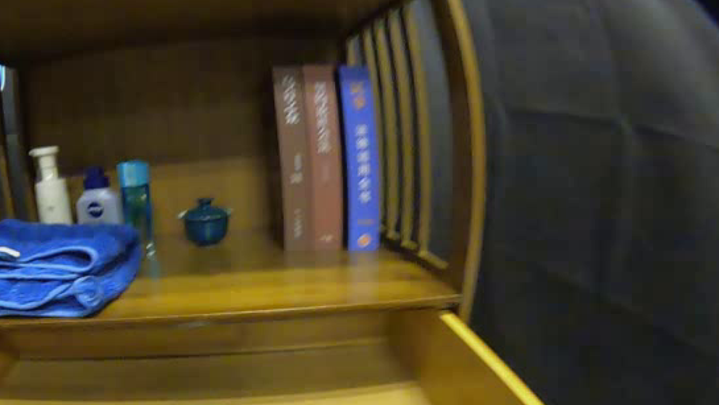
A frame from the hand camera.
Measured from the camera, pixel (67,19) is 397 millimeters away.
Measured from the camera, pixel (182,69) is 614 millimeters away.
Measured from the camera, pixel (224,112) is 643 millimeters away.
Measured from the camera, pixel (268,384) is 400 millimeters away.
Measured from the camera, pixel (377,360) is 471 millimeters away.
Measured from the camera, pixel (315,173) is 537 millimeters away.
